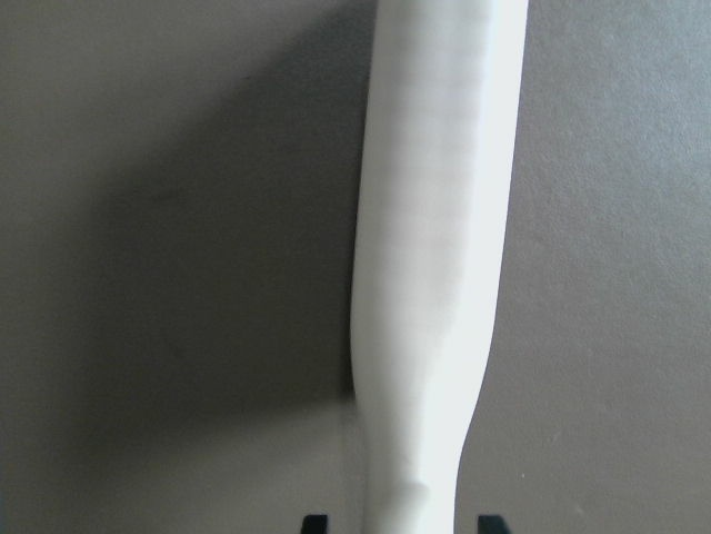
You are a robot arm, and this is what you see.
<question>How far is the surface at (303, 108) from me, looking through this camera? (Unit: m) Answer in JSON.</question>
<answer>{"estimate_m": 0.192}</answer>
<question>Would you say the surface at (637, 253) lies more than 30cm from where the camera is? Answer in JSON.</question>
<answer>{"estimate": false}</answer>
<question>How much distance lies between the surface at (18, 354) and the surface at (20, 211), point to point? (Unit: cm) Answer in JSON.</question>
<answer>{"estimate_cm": 5.4}</answer>
